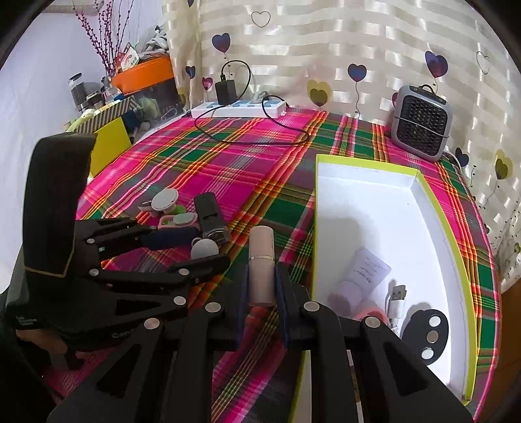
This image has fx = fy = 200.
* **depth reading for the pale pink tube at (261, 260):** 12 cm
